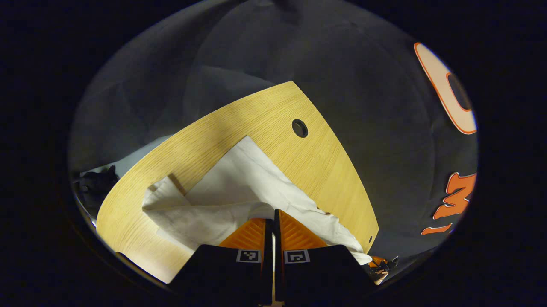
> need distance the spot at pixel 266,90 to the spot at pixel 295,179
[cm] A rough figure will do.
About 26 centimetres apart.
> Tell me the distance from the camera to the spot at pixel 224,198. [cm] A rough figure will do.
About 20 centimetres from the camera.
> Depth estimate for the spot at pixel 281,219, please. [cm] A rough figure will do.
Close to 12 centimetres.
